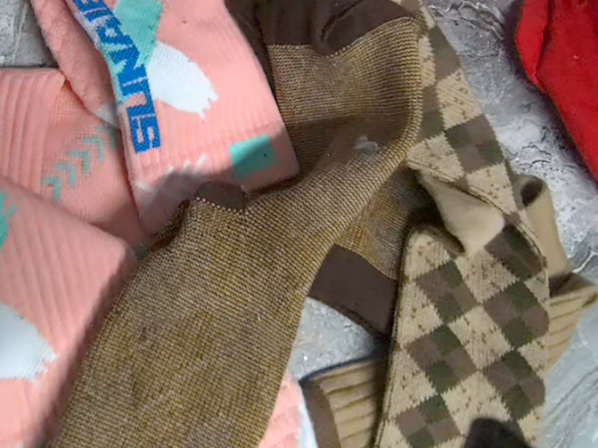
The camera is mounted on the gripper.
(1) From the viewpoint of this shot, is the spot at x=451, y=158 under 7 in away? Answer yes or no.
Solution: No
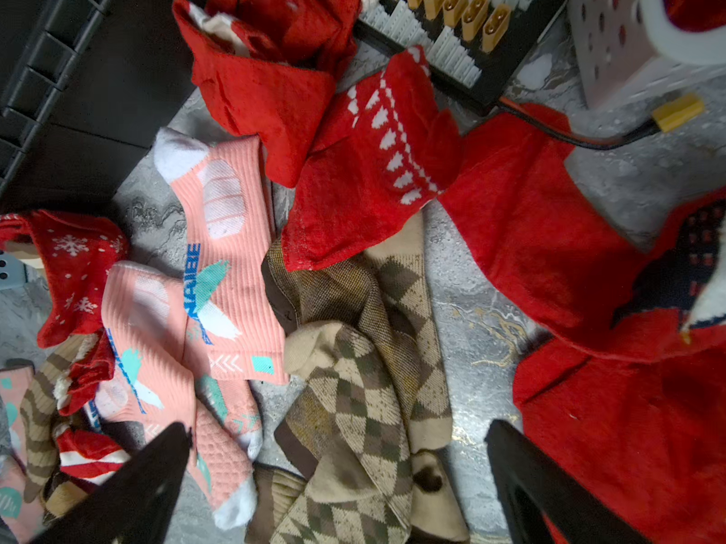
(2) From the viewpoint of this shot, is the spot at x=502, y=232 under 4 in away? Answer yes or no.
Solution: No
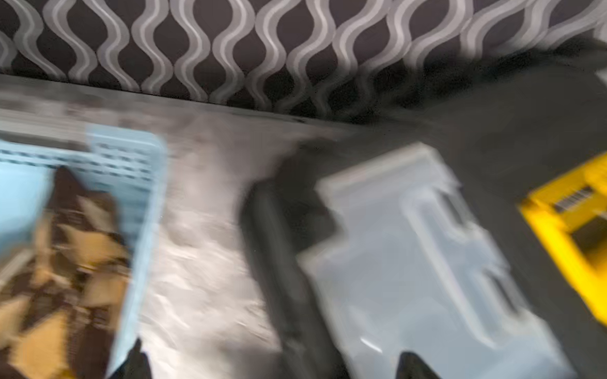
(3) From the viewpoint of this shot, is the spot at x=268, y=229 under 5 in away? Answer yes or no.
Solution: No
